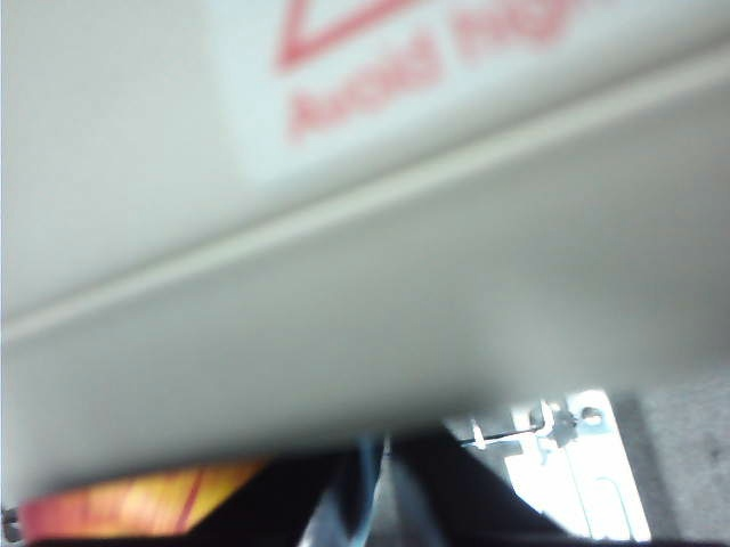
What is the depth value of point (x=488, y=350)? 74 mm or so.
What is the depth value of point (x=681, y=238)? 66 mm or so.
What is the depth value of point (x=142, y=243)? 82 mm or so.
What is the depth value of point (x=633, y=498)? 171 mm or so.
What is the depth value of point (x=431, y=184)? 68 mm or so.
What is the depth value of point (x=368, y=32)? 70 mm or so.
